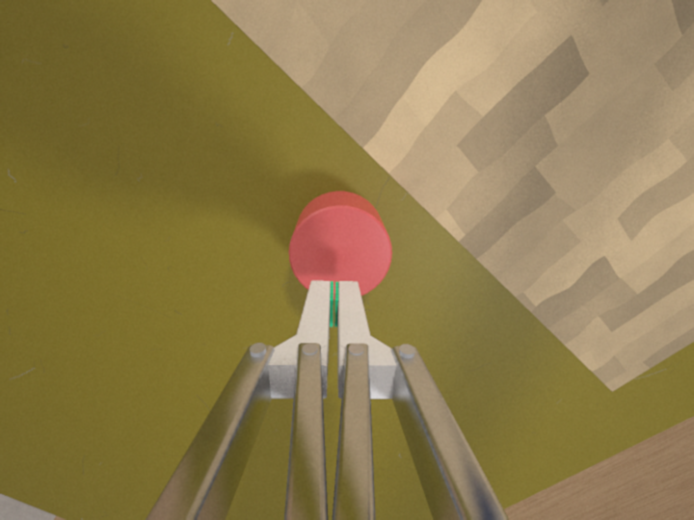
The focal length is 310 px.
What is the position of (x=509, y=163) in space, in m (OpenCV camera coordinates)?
(0.088, -0.052, 0.169)

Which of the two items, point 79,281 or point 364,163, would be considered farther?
point 79,281

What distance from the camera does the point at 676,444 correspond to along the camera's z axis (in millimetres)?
1418

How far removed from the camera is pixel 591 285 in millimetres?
203

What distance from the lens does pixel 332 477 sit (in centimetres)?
27.7

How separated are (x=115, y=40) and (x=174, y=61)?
0.026 metres

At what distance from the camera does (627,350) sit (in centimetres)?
22.7

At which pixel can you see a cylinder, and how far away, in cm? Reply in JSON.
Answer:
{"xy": [340, 243], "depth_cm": 14.9}

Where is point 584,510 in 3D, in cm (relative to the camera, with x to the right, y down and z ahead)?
(123.5, 130.5, 161.9)

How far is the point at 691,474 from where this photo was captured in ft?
4.980

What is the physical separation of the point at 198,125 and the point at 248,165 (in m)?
0.029

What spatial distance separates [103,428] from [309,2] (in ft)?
1.038

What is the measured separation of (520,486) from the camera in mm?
293

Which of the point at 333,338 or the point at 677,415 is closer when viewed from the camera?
the point at 333,338

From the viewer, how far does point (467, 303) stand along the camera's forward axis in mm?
206

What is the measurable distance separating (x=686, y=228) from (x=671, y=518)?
257.1 cm

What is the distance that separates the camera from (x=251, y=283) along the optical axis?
194mm

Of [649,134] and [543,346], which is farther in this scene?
[543,346]
